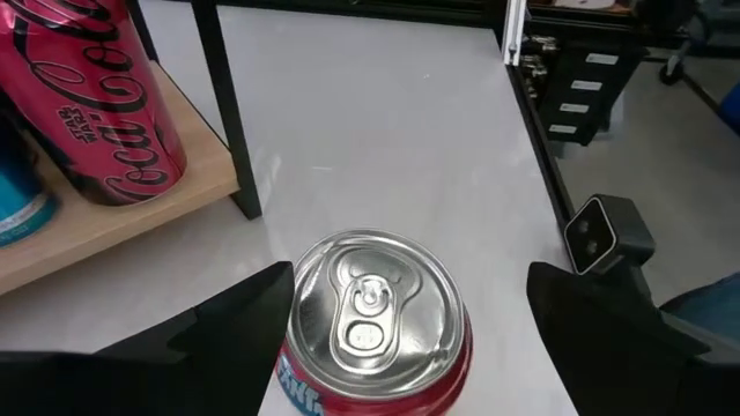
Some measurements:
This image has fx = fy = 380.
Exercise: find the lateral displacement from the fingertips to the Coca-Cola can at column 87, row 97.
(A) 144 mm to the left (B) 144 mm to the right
A
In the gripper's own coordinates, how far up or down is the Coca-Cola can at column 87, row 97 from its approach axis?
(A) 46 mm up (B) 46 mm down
A
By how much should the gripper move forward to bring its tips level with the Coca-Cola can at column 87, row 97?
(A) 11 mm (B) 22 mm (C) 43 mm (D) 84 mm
D
